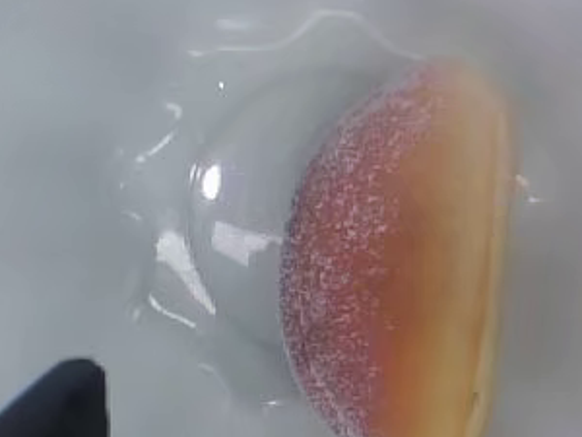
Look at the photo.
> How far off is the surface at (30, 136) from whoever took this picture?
~268 mm
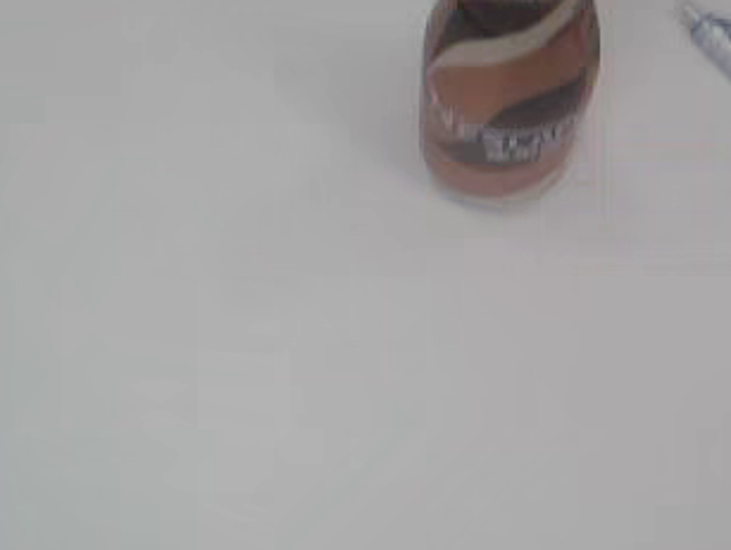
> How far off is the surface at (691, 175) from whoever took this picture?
~443 mm
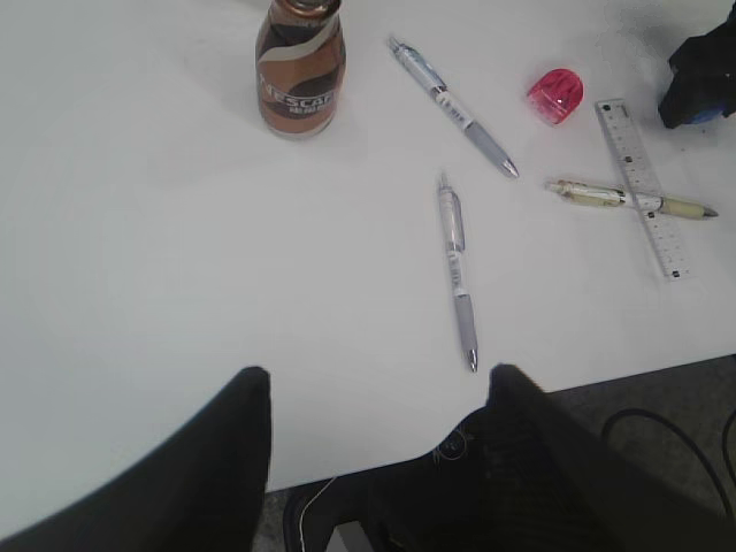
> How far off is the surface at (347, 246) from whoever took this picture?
~412 mm
